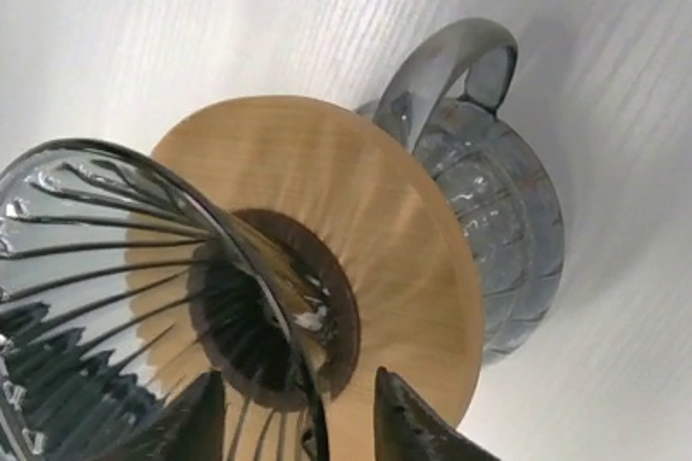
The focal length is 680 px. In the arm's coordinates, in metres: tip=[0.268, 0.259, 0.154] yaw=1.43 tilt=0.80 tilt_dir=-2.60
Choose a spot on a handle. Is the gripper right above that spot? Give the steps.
Handle: pixel (423, 82)
Going straight down, the gripper lands at: (372, 341)
Gap right in the image ≈ 0.000 m
Gap up in the image ≈ 0.066 m
Image right, in the arm's axes = (cos(yaw), sin(yaw)) = (cos(1.43), sin(1.43)) = (0.140, 0.990)
Image up, in the arm's axes = (-sin(yaw), cos(yaw)) = (-0.990, 0.140)
Move = gap right × image right + gap up × image up = 0.000 × (0.140, 0.990) + 0.066 × (-0.990, 0.140) = (-0.065, 0.009) m
New position = tip + move = (0.268, 0.259) + (-0.065, 0.009) = (0.203, 0.268) m
Length of the move = √((-0.065)² + 0.009²) = 0.066 m
Lined up (within 0.02 m)? 0.066 ≥ 0.02, so no
